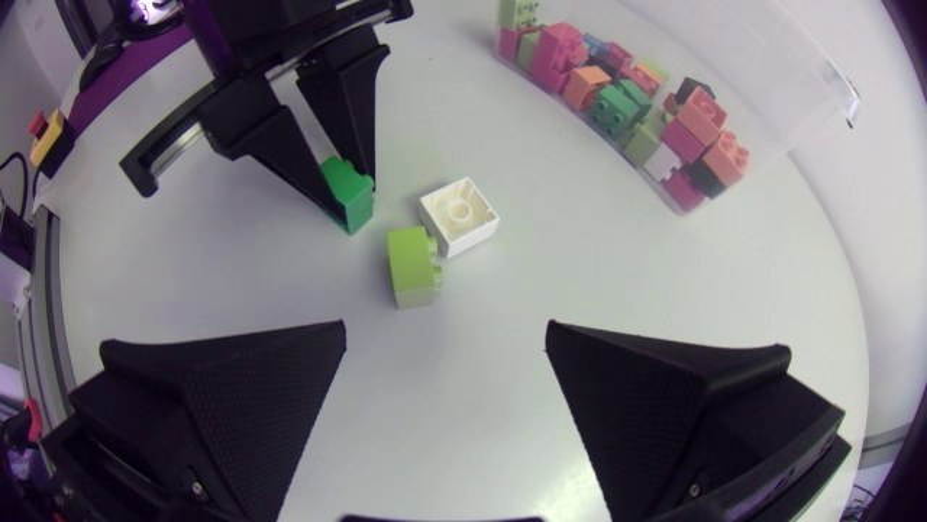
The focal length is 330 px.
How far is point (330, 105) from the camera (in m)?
0.148
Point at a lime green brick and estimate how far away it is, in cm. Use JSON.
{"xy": [416, 274], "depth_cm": 14.9}
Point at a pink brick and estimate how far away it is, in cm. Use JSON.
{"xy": [681, 139], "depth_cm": 18.0}
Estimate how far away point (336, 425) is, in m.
0.144
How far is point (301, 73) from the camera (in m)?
0.143
